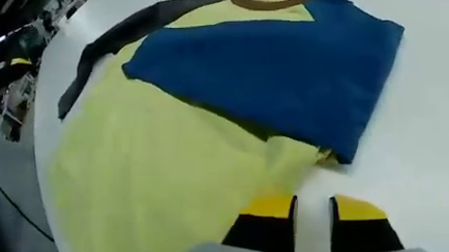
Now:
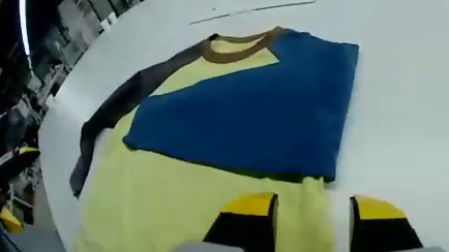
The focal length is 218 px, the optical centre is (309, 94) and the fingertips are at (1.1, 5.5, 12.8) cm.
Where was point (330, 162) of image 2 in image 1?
[351, 140]
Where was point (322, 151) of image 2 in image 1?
[344, 125]
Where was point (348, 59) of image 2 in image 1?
[390, 38]
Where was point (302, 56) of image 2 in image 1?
[341, 22]
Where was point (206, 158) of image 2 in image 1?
[208, 100]
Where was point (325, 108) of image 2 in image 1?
[357, 81]
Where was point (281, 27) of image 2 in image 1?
out of view
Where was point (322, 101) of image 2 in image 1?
[355, 73]
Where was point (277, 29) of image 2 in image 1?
out of view
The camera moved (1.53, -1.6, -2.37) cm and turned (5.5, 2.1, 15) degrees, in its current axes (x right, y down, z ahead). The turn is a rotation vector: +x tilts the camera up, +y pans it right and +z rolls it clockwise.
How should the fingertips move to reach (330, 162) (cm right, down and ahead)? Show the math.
Match in image 1: (351, 140)
Lens distortion: small
Corrected for the turn = (351, 140) rotated by (-5.5, -2.1, -15) degrees = (357, 150)
Shift in x = 357 − 330 = 27 px
Pixels from centre = 357 − 309 = 48 px
Depth = (focal length × move right − pixels from centre × move ahead) ÷ shift = (218 × 1.53 − 48 × (-2.37)) ÷ 27 = (333.54 − (-113.76)) ÷ 27 = 447.3 ÷ 27 = 16.6 cm
Right of the camera ≈ 1.7 cm
Down from the camera ≈ 5.4 cm
Offset = (right, down, depth) − fingertips = (1.7, 5.4, 16.6) − (1.1, 5.5, 12.8) = (0.6, -0.1, 3.8) cm
Between the fingers? no
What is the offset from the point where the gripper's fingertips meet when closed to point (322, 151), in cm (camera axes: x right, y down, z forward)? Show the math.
Match in image 1: (344, 125)
Lens distortion: small
Corrected for the turn = (344, 125) rotated by (-5.5, -2.1, -15) degrees = (346, 137)
Shift in x = 346 − 322 = 24 px
Pixels from centre = 346 − 309 = 37 px
Depth = (focal length × move right − pixels from centre × move ahead) ÷ shift = (218 × 1.53 − 37 × (-2.37)) ÷ 24 = (333.54 − (-87.69)) ÷ 24 = 421.23 ÷ 24 = 17.6 cm
Right of the camera = (x − centre x) × depth ÷ focal length = (322 − 309) × 17.6 ÷ 218 = 1.0 cm
Down from the camera = (y − centre y) × depth ÷ focal length = (151 − 94) × 17.6 ÷ 218 = 4.6 cm
Offset = (right, down, depth) − fingertips = (1.0, 4.6, 17.6) − (1.1, 5.5, 12.8) = (-0.1, -0.9, 4.8) cm
Between the fingers? no
